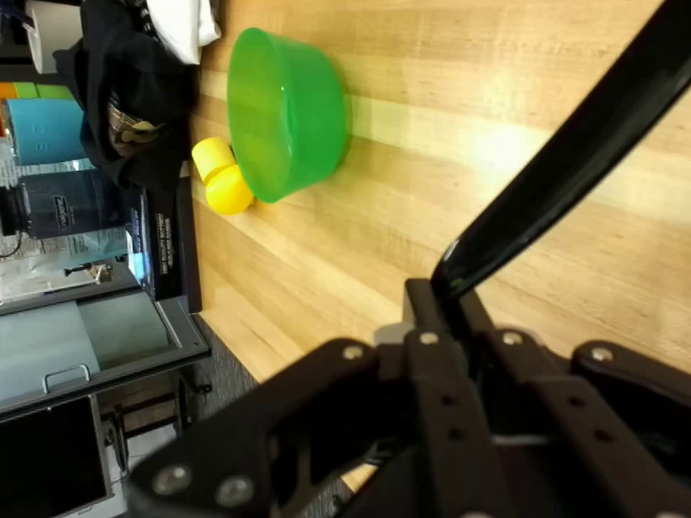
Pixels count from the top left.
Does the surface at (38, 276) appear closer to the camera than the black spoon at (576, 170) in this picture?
no
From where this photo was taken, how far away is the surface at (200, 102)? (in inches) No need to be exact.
approx. 23 in
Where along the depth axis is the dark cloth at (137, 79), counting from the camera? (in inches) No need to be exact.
approx. 22 in
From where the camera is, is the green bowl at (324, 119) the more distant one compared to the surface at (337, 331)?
no
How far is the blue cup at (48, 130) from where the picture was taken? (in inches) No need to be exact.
approx. 26 in
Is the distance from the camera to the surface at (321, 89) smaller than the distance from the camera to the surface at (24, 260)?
yes
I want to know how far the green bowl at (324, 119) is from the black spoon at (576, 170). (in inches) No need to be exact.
approx. 10 in
